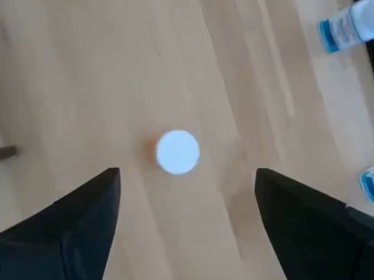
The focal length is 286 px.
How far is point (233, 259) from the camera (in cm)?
37.1
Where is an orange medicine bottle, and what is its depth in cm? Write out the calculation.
Location: (177, 151)
Endpoints: (173, 129), (173, 174)
Apparent size = 174 - 129 = 45 px
Real size ≈ 4.5 cm
Depth = focal length × real size / apparent size = 286 × 4.5 / 45 = 28.6 cm
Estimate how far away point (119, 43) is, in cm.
34.5
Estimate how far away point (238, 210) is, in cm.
37.4
